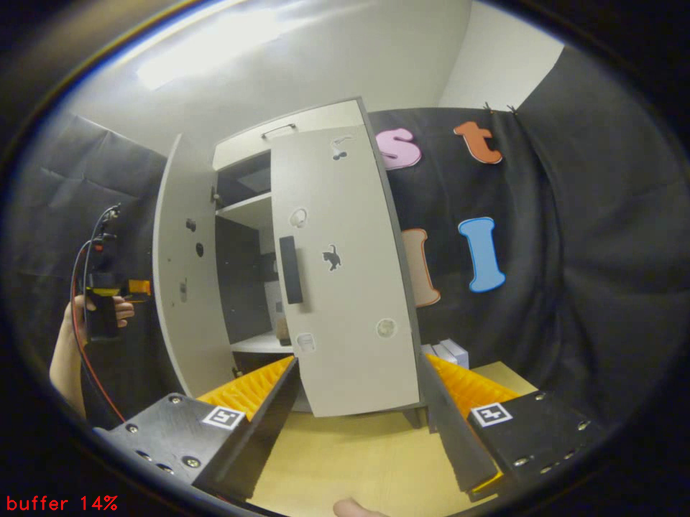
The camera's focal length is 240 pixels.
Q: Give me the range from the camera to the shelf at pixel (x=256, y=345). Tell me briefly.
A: It's about 21.4 inches away.
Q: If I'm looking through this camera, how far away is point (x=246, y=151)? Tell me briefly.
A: Approximately 23.8 inches.
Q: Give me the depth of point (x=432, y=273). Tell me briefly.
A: Its depth is about 31.1 inches.
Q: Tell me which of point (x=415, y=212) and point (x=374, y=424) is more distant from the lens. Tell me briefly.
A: It's point (x=415, y=212).
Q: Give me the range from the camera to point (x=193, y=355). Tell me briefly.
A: Roughly 15.4 inches from the viewpoint.
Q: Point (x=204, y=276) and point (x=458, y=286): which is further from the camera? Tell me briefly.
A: I think point (x=458, y=286).
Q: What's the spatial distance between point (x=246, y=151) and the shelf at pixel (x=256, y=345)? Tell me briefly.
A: About 25.7 inches, straight-line.
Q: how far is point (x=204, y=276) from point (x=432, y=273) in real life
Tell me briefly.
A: That's roughly 29.0 inches.
